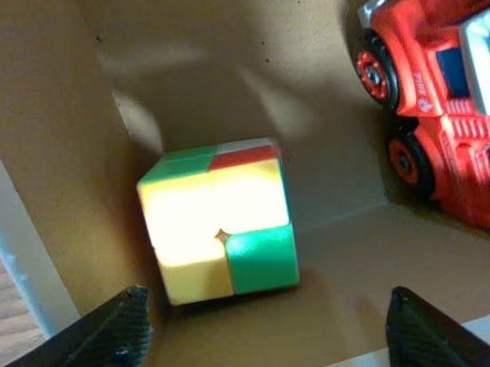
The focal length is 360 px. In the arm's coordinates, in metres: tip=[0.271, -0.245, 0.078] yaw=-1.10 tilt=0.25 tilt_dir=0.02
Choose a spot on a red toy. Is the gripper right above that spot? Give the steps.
Red toy: pixel (447, 157)
Going straight down, the gripper lands at: (248, 249)
Offset right in the picture: about 0.076 m
Offset up in the picture: about 0.032 m
Picture right, in the arm's axes = (cos(yaw), sin(yaw)) = (cos(-1.10), sin(-1.10)) = (0.454, -0.891)
Picture up, in the arm's axes = (-sin(yaw), cos(yaw)) = (0.891, 0.454)
Move = offset right * picture right + offset up * picture up = 0.076 * (0.454, -0.891) + 0.032 * (0.891, 0.454) = (0.063, -0.053) m
Target = tip + move = (0.271, -0.245) + (0.063, -0.053) = (0.334, -0.298) m
Distance to move = sqrt(0.063^2 + (-0.053)^2) = 0.082 m
Lined up (within 0.02 m)? 0.082 >= 0.02, so no
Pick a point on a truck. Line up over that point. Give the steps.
Truck: pixel (478, 50)
Going straight down, the gripper lands at: (248, 249)
Offset right in the picture: about 0.066 m
Offset up in the picture: about 0.068 m
Picture right, in the arm's axes = (cos(yaw), sin(yaw)) = (cos(-1.10), sin(-1.10)) = (0.454, -0.891)
Picture up, in the arm's axes = (-sin(yaw), cos(yaw)) = (0.891, 0.454)
Move = offset right * picture right + offset up * picture up = 0.066 * (0.454, -0.891) + 0.068 * (0.891, 0.454) = (0.091, -0.028) m
Target = tip + move = (0.271, -0.245) + (0.091, -0.028) = (0.362, -0.273) m
Distance to move = sqrt(0.091^2 + (-0.028)^2) = 0.095 m
Lined up already (within 0.02 m)? 0.095 >= 0.02, so no
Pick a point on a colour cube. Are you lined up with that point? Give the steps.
Colour cube: pixel (210, 189)
Going straight down, the gripper lands at: (248, 249)
Offset right in the picture: about -0.012 m
Offset up in the picture: about 0.022 m
Picture right, in the arm's axes = (cos(yaw), sin(yaw)) = (cos(-1.10), sin(-1.10)) = (0.454, -0.891)
Picture up, in the arm's axes = (-sin(yaw), cos(yaw)) = (0.891, 0.454)
Move = offset right * picture right + offset up * picture up = -0.012 * (0.454, -0.891) + 0.022 * (0.891, 0.454) = (0.014, 0.021) m
Target = tip + move = (0.271, -0.245) + (0.014, 0.021) = (0.285, -0.224) m
Distance to move = sqrt(0.014^2 + 0.021^2) = 0.025 m
Lined up (within 0.02 m)? 0.025 >= 0.02, so no
